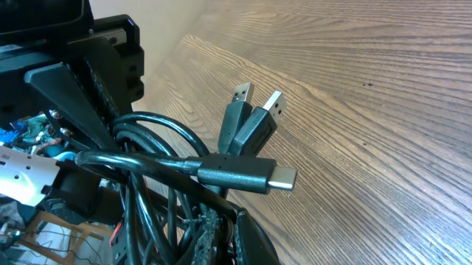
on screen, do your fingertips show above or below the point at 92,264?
above
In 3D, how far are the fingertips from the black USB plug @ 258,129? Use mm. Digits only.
42
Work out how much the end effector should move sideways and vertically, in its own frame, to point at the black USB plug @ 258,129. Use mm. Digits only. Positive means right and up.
[11, 25]
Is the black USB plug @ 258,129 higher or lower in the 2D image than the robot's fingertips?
higher
